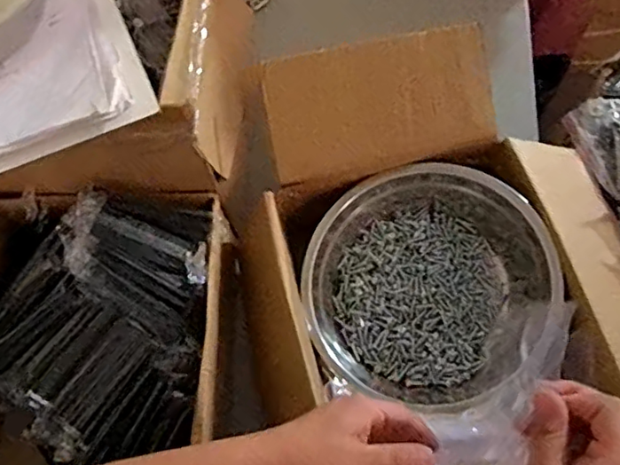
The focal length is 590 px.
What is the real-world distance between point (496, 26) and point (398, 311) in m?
0.48

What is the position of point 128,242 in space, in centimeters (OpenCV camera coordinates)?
(-18.0, 1.0, 58.2)

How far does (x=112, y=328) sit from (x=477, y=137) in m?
0.42

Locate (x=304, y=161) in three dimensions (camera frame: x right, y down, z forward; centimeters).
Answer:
(-0.6, -7.6, 62.9)

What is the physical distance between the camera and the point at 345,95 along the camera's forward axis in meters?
0.62

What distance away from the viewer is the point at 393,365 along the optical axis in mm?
612

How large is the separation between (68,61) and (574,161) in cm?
52.8

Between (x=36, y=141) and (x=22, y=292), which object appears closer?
(x=36, y=141)

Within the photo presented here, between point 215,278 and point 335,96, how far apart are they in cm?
22.8

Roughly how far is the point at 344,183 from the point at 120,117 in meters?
0.25

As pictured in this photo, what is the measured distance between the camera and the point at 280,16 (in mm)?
884

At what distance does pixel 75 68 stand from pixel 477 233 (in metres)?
0.44

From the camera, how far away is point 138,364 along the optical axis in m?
0.57

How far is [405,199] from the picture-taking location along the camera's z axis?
0.69 meters

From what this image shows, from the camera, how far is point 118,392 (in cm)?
56.1

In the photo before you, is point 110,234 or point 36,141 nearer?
point 36,141

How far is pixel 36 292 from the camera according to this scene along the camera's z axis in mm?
583

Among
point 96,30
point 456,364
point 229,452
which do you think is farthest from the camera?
point 456,364

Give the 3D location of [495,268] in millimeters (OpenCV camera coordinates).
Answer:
(205, 40, 648)

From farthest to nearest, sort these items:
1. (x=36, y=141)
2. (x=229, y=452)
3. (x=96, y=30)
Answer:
(x=96, y=30)
(x=36, y=141)
(x=229, y=452)

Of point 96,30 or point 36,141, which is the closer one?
point 36,141

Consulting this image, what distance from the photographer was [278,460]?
0.41m

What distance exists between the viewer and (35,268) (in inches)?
23.20
